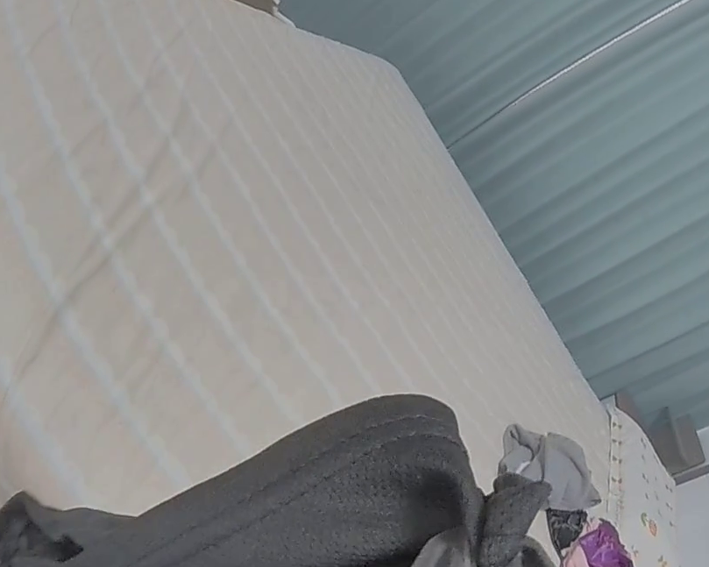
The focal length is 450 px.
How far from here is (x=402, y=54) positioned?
1.826 meters

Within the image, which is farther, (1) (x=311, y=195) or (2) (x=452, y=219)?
(2) (x=452, y=219)

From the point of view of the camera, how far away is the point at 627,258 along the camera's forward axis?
1.602m

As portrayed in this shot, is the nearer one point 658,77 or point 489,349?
point 489,349

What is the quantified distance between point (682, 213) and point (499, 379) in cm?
116.7

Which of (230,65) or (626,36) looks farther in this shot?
(626,36)

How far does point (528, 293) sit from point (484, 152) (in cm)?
65.5

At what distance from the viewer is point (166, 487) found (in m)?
0.386

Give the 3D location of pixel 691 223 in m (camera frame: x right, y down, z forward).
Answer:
(1.289, -0.258, 1.436)

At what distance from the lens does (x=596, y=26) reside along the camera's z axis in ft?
4.680

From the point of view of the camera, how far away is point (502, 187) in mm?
1782

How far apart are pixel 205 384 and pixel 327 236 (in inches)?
13.96

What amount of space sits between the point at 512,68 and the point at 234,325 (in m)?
1.594

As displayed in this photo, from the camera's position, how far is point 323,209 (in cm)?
78.3

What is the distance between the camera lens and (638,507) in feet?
3.306

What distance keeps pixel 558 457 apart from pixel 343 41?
6.178ft

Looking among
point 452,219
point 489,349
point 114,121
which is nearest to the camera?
point 114,121

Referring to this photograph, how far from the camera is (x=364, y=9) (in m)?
1.851

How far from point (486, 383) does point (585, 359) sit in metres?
1.154

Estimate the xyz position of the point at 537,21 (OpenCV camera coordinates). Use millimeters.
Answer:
(652, -1037, 1528)

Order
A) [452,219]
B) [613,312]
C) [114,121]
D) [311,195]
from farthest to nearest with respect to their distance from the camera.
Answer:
1. [613,312]
2. [452,219]
3. [311,195]
4. [114,121]

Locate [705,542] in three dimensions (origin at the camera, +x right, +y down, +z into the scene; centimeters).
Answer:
(111.8, 88.7, 106.7)

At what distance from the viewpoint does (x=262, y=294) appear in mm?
591
